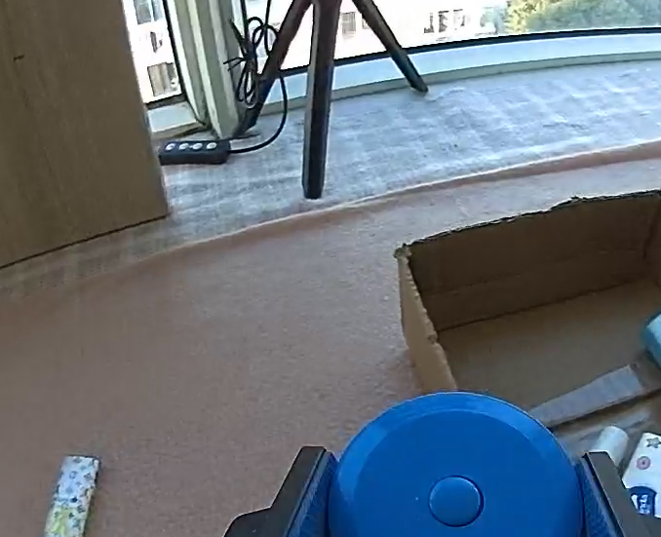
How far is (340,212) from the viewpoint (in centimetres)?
41.8

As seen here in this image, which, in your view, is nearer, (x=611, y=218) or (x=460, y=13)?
(x=611, y=218)

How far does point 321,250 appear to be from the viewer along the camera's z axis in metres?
0.392

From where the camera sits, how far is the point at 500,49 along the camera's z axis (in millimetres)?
589

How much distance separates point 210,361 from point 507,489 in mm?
255

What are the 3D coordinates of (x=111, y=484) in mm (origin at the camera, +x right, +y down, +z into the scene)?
(-117, 107, 281)

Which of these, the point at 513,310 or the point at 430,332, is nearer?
the point at 430,332

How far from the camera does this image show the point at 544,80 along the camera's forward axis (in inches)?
22.17

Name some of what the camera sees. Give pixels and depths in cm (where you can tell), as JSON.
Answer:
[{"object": "round blue case", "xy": [453, 514], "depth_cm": 9.9}, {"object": "patterned stick", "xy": [65, 517], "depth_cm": 25.8}, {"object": "cardboard box", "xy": [422, 303]}]

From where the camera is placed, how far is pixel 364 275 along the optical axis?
368 millimetres

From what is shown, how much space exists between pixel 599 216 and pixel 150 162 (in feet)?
1.025

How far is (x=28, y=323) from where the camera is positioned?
0.384 metres

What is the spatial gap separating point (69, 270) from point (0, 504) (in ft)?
0.625

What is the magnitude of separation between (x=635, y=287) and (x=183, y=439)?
0.270 m

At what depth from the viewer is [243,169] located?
489 millimetres

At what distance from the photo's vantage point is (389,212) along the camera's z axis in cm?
41.3

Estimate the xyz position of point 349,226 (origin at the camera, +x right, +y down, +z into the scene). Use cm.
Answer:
(1.3, -2.8, 40.8)

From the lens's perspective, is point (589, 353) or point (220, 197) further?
point (220, 197)
